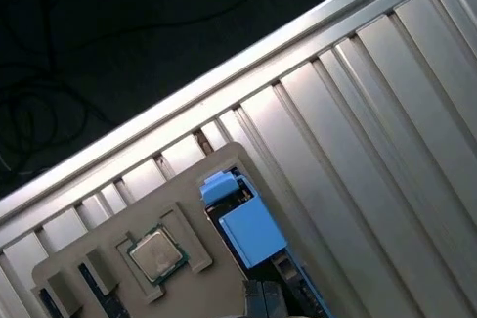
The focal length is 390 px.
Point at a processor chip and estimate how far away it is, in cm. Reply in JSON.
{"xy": [155, 254], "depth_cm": 31.0}
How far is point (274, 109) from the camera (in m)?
0.335
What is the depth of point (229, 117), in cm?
33.4
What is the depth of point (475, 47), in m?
0.338
